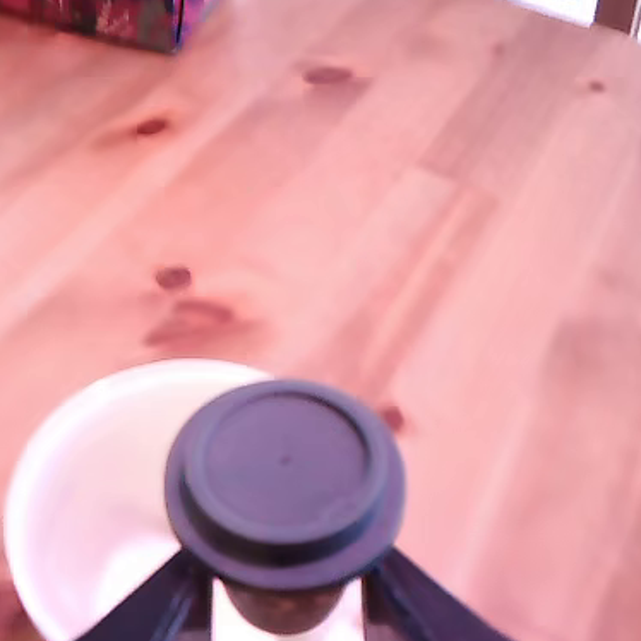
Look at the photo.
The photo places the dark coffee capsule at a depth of 4.0 inches.
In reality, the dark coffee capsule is 1.3 inches wide.
